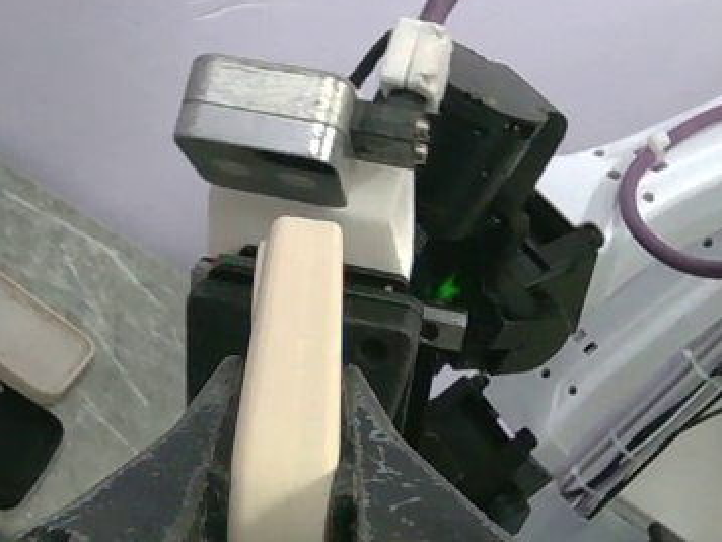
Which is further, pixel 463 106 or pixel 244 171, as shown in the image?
pixel 463 106

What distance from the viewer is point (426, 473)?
0.312 ft

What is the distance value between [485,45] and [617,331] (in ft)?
1.04

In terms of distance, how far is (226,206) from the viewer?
241 mm

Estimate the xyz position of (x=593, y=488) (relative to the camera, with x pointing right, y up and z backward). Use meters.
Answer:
(0.230, -0.216, -0.876)

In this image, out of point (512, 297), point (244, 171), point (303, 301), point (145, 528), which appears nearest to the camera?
point (145, 528)

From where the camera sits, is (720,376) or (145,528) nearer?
(145,528)

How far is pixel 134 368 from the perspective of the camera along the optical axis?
60.6 cm

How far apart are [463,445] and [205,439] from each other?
0.43 meters

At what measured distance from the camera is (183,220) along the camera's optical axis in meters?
0.79

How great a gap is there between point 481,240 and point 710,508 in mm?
967

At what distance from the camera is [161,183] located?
0.78 m

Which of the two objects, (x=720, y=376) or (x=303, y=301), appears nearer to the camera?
(x=303, y=301)

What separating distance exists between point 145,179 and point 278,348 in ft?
2.31

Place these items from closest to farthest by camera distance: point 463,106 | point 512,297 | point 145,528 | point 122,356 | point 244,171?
point 145,528 → point 244,171 → point 463,106 → point 512,297 → point 122,356

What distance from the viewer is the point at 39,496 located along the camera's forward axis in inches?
18.27

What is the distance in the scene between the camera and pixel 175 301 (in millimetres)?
715

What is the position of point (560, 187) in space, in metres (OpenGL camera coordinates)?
(0.090, 0.038, -0.400)

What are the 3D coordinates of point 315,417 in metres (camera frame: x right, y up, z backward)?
(-0.005, -0.016, -0.098)

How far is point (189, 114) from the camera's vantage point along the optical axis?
0.21m

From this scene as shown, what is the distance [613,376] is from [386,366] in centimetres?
31.4

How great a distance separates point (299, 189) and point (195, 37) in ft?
1.79

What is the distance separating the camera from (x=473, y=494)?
0.51 m
